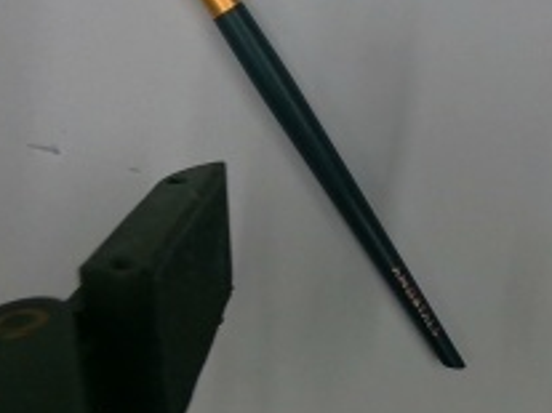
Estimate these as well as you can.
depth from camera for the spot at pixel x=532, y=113 Approximately 0.142 m.
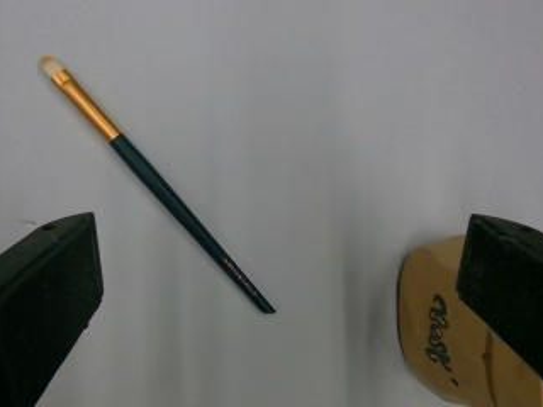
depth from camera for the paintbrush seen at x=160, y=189 Approximately 0.161 m.
